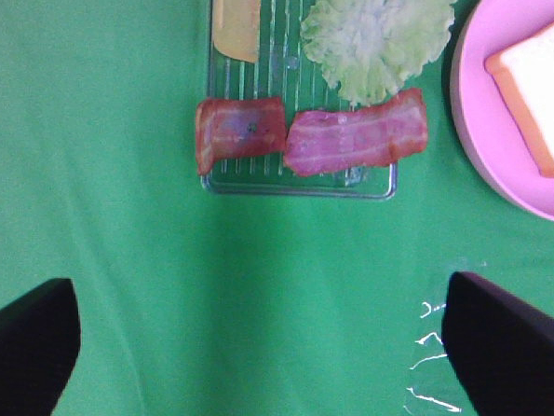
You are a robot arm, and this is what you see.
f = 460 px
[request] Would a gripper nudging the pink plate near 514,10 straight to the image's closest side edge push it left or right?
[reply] Right
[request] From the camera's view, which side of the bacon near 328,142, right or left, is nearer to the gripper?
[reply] Left
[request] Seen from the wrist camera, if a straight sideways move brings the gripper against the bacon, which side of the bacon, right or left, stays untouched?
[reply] Right
